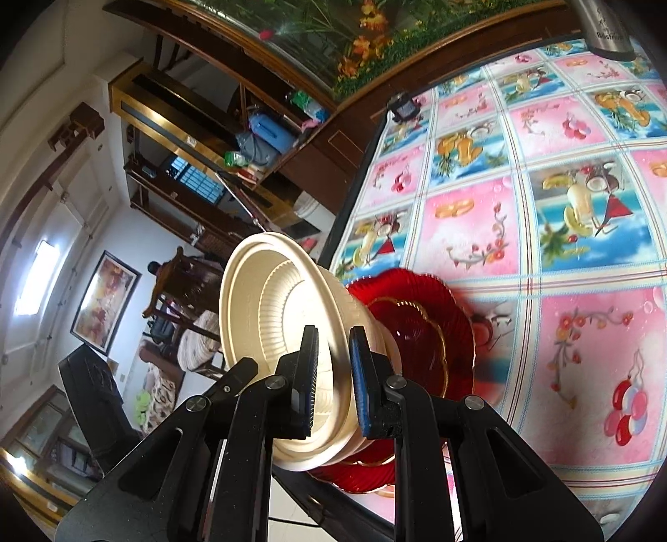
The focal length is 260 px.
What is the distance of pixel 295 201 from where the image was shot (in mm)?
2151

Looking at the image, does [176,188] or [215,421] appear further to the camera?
[176,188]

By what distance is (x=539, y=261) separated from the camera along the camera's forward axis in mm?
164

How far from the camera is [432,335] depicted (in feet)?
0.62

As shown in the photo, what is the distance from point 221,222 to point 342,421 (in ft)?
12.65

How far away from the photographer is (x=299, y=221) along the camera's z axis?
224.7cm

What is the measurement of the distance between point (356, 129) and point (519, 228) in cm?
138.7

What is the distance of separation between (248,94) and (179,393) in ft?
13.97

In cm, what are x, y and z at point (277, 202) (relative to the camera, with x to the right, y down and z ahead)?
(-45.9, -61.0, 213.6)

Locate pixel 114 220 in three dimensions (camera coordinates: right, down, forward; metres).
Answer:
(-3.981, -0.963, 3.418)

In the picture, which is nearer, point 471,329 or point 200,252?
point 471,329

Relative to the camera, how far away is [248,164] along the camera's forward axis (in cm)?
177.1

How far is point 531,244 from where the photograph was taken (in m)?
0.17

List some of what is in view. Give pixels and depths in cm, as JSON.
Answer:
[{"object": "cream bowl", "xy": [267, 316], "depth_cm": 20.9}, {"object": "red plate", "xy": [421, 325], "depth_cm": 20.3}]

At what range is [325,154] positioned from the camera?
4.623 feet

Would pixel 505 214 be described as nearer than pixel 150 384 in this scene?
Yes

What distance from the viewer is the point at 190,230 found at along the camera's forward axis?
162.16 inches

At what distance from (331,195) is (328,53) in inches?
37.82
